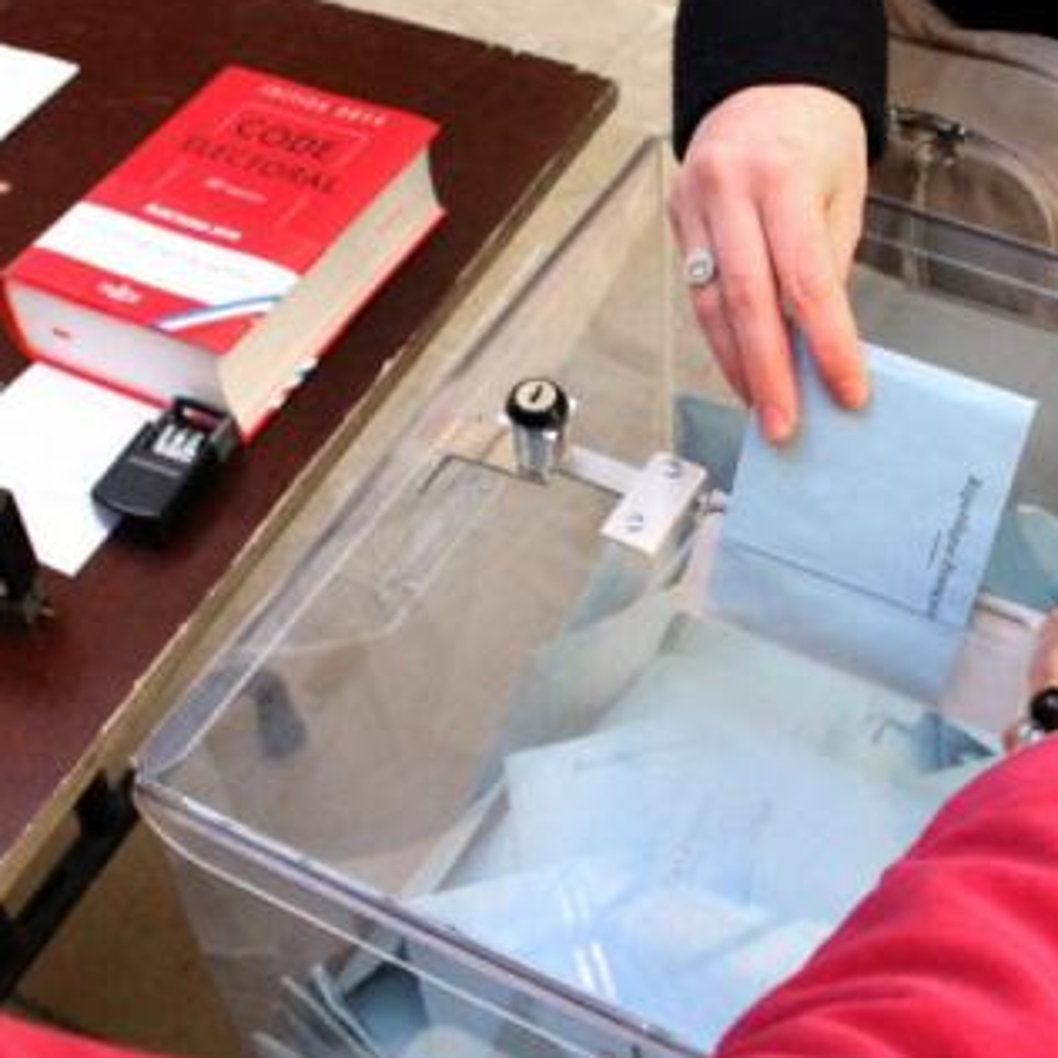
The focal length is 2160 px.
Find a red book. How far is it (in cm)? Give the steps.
Position in the image: (229, 246)
Endpoints: (28, 353), (436, 128)
Apparent size = √((436 - 28)² + (353 - 128)²) = 466 px
Physical size ≈ 18.8 cm
Depth = focal length × physical size / apparent size = 2160 × 18.8 / 466 = 87.1 cm
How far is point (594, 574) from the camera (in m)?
0.842
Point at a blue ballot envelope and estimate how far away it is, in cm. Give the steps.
Position in the image: (872, 520)
Endpoints: (788, 644), (969, 380)
Apparent size = √((969 - 788)² + (644 - 380)²) = 320 px
Physical size ≈ 11.0 cm
Depth = focal length × physical size / apparent size = 2160 × 11.0 / 320 = 74.2 cm
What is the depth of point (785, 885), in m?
0.759
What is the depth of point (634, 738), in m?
0.811
